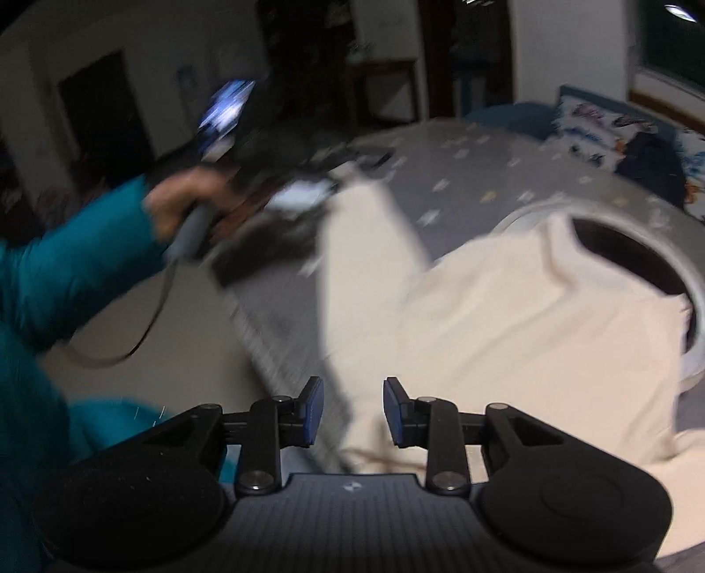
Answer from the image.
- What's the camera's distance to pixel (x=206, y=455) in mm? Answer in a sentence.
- The depth is 66 millimetres.
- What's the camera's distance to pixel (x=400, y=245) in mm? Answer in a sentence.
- The depth is 350 millimetres.
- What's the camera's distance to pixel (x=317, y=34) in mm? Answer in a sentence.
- The depth is 2802 millimetres.
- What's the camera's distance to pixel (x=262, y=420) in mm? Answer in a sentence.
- The depth is 83 millimetres.
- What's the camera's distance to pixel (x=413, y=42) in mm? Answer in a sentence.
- The depth is 2090 millimetres.
